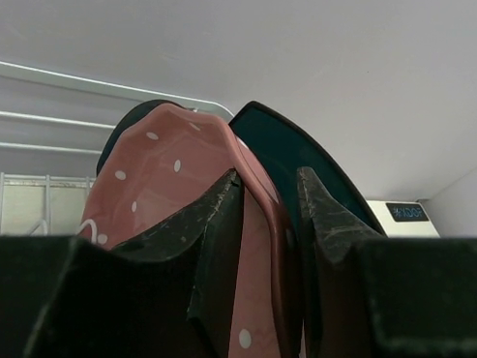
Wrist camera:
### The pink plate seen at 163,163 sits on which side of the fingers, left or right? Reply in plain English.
Going by the photo, left.

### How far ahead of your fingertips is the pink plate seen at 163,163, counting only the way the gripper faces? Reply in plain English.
Roughly 21 millimeters.

